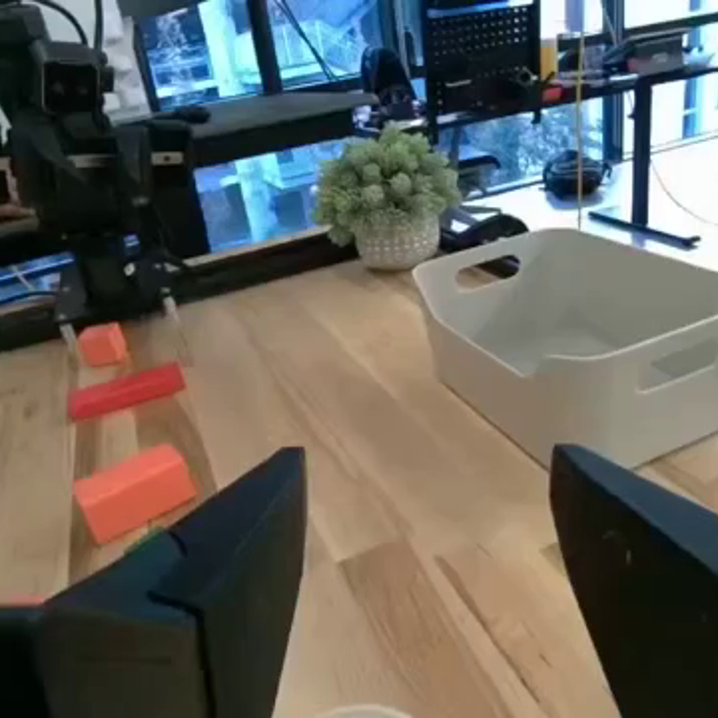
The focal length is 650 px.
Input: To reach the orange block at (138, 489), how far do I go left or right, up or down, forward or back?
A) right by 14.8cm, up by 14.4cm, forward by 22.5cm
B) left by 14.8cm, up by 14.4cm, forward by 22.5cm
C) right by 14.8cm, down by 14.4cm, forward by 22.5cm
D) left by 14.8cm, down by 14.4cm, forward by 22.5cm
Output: D)
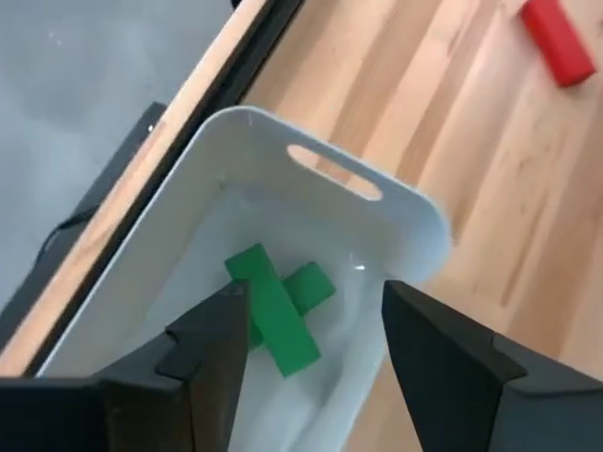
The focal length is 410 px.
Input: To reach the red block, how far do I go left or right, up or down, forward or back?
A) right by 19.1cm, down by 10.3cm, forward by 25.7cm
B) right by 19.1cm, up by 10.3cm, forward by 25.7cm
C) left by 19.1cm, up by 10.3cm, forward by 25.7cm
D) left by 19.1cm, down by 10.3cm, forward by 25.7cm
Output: B)
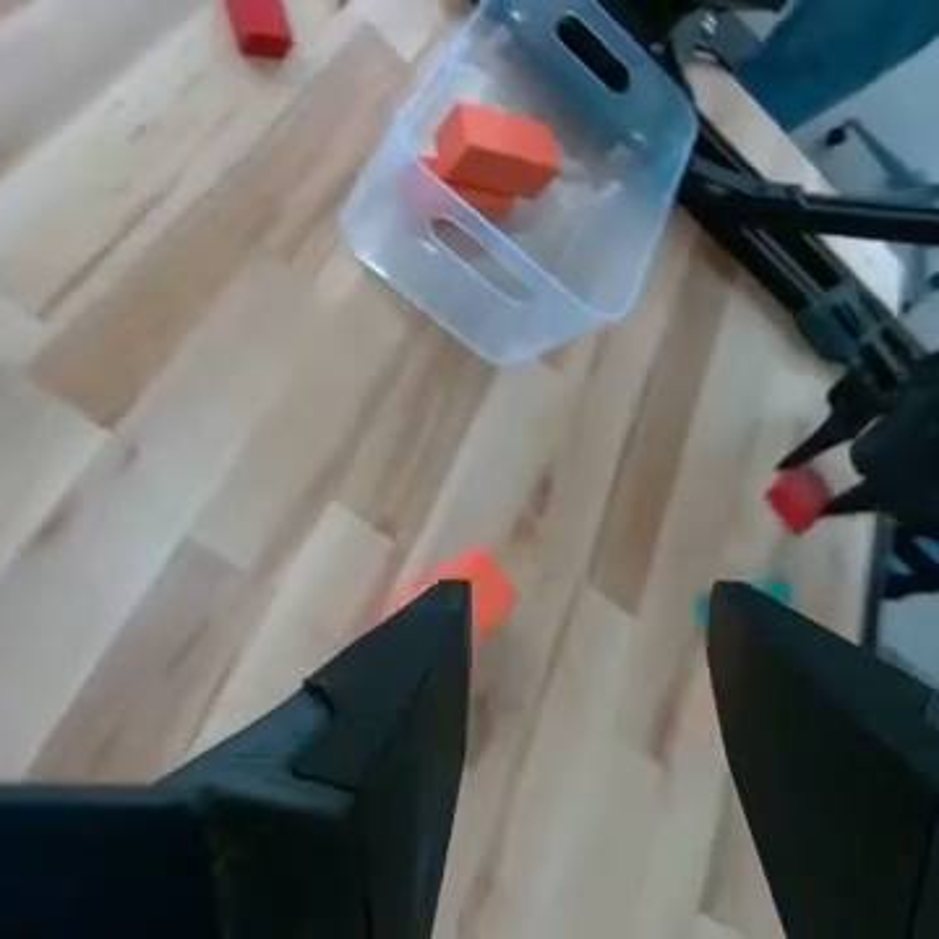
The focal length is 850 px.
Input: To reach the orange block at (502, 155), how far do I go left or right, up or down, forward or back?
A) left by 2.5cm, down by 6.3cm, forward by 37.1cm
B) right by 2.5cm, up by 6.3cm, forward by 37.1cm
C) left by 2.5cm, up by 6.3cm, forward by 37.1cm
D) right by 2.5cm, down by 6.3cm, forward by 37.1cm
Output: C)
